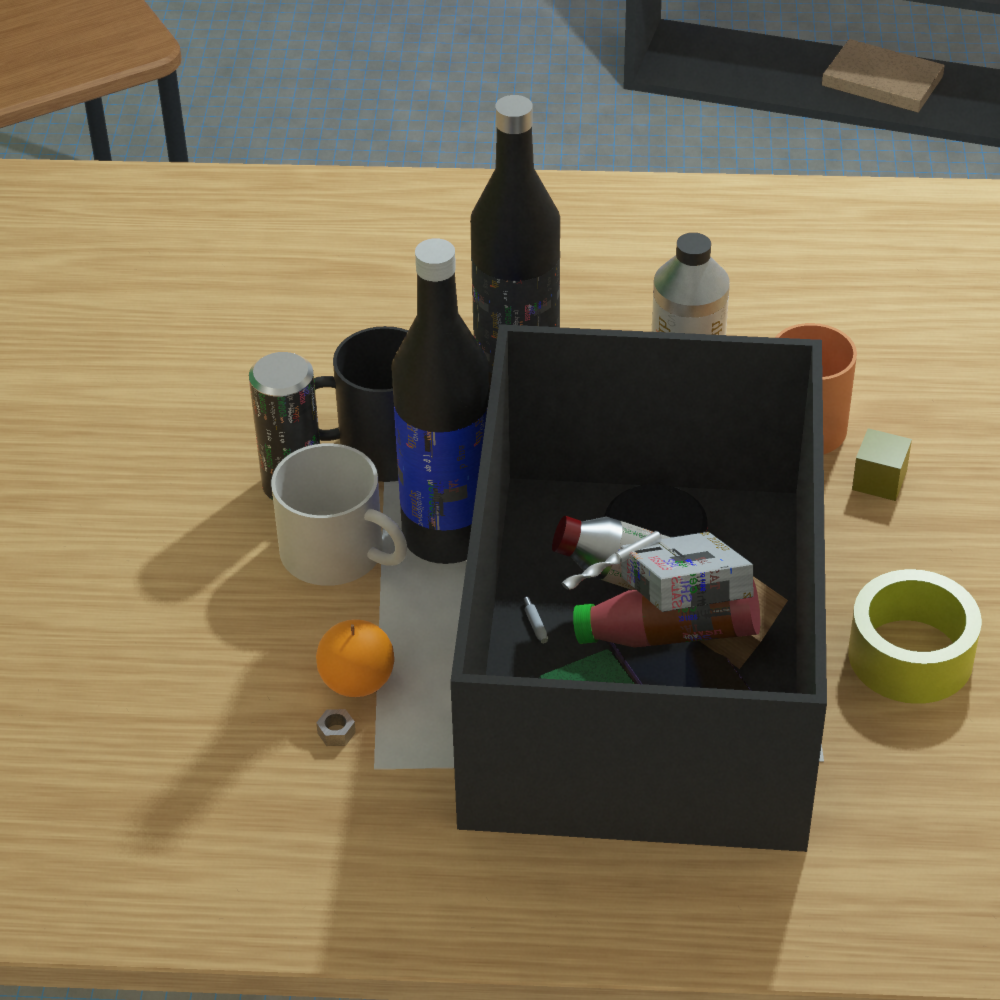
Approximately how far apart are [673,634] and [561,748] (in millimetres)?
164

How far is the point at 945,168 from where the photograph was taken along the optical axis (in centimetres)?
374.1

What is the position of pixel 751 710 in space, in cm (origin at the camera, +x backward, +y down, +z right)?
(-159.5, 14.6, 17.4)

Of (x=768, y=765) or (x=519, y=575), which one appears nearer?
(x=768, y=765)

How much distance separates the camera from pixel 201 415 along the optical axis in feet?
6.72

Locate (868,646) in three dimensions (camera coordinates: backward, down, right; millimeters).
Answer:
(-1787, 114, 286)

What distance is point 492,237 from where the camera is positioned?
1.92 meters

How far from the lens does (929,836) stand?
1.71m

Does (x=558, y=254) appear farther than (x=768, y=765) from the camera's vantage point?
Yes

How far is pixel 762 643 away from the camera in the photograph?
72.62 inches

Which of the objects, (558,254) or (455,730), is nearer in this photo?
(455,730)

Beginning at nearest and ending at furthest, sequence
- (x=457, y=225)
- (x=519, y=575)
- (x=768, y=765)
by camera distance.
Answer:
(x=768, y=765) → (x=519, y=575) → (x=457, y=225)

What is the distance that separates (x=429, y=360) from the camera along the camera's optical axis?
1772 millimetres

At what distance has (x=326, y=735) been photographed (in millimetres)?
1771

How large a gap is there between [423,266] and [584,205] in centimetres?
56.0

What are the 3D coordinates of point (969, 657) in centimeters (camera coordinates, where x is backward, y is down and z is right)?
(-179.0, 12.2, 36.4)

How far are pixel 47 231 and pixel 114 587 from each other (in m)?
0.49

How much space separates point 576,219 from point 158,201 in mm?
411

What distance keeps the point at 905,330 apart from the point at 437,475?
0.52 meters

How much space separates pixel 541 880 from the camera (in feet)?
5.54

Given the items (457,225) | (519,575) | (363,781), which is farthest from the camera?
(457,225)

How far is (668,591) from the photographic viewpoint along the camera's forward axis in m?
1.70

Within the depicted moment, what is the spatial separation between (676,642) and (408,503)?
0.26 m
